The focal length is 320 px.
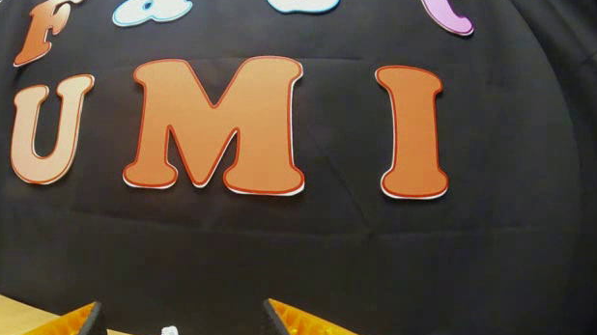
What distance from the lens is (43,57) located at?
59.7 centimetres

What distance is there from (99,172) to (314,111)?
0.46 meters

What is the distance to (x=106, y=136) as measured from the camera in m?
0.56

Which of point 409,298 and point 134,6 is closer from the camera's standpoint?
point 409,298

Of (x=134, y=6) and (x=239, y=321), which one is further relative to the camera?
(x=134, y=6)

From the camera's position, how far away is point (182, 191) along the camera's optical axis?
55.2cm

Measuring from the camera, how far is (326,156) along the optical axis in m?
0.56

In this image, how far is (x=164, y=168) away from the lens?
554mm

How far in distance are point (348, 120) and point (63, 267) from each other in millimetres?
708

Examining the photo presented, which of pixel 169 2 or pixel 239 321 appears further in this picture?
pixel 169 2

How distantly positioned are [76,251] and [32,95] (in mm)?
504

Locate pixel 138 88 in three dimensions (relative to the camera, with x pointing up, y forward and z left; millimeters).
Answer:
(198, 577, 329)

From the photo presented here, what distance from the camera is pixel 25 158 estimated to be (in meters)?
0.55

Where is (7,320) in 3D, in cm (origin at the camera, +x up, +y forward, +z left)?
(-37.3, 34.1, 54.4)

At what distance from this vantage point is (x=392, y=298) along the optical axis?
54.5 centimetres

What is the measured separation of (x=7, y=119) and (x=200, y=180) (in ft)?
2.05

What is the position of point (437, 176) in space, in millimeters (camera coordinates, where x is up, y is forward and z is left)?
(-17, 564, -278)

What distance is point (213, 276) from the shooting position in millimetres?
535

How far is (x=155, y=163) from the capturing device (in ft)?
1.82

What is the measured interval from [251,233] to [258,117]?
24.0cm

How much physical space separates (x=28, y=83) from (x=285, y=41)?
2.312 ft
